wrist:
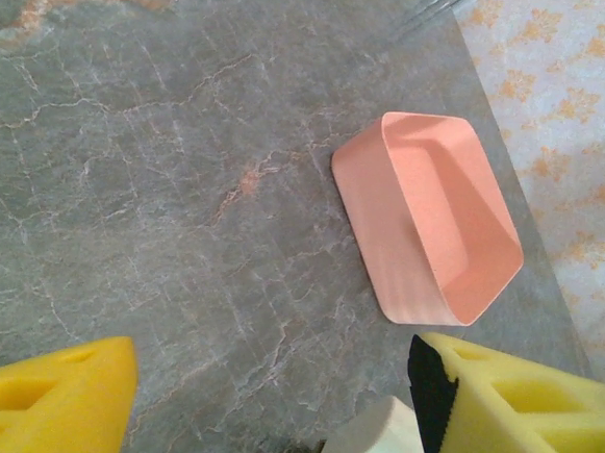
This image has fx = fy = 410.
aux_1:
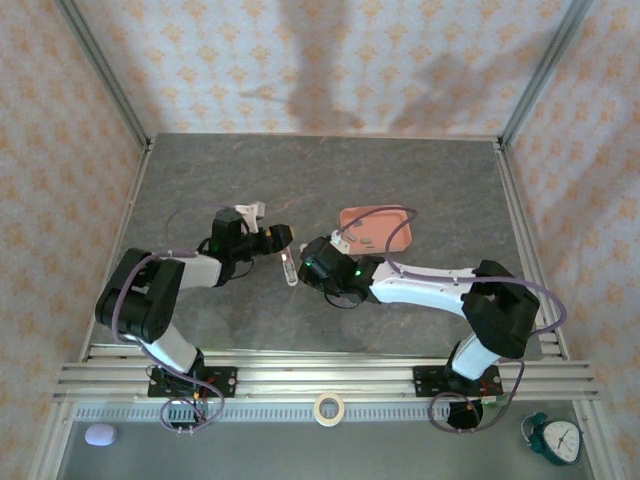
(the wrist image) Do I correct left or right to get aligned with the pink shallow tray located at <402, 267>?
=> right
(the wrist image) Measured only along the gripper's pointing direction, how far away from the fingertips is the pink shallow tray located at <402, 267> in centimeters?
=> 12.6
